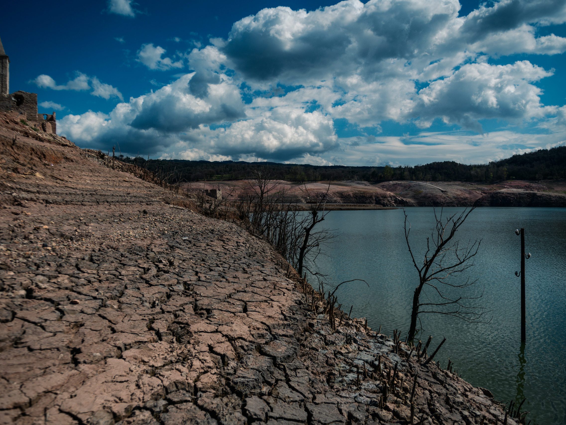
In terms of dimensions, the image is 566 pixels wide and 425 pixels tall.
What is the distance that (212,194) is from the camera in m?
15.6

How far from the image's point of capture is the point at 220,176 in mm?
48563

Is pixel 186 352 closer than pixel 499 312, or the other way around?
pixel 186 352

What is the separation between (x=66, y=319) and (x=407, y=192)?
81.6 m

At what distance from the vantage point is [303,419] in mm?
2890

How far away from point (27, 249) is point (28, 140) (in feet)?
26.9

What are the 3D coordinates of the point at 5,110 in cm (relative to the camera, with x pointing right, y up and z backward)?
(-1729, 636, -1891)

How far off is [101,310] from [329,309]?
3625 mm

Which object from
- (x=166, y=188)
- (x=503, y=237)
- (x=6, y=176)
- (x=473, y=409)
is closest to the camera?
(x=473, y=409)

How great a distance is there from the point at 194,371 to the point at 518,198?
87.8 m

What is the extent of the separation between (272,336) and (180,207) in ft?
26.5

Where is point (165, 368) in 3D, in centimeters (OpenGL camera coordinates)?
(-115, -153, -302)

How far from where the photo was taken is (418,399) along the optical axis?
3722 mm

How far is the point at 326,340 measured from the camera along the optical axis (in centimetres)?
461

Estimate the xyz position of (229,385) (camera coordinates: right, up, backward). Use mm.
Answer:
(-530, -1709, -3060)

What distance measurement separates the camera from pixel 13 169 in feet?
26.6

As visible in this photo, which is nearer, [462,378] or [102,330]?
[102,330]

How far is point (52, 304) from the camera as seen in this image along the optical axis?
3474mm

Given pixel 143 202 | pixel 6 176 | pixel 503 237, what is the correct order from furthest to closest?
pixel 503 237, pixel 143 202, pixel 6 176

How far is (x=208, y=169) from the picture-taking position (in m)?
53.9

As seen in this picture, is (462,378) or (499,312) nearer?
(462,378)

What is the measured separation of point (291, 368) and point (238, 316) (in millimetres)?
1114

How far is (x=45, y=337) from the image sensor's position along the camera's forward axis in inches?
115
